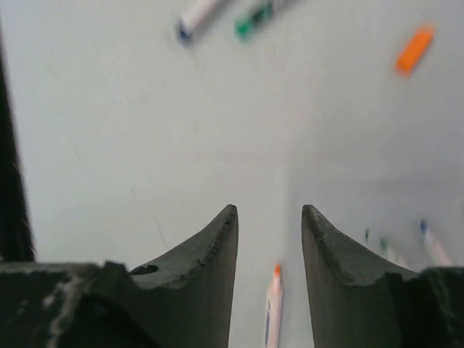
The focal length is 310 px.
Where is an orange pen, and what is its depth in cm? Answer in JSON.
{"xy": [412, 54], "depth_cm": 21.5}
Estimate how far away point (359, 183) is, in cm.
24.1
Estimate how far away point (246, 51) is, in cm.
20.7
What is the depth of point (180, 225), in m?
0.231
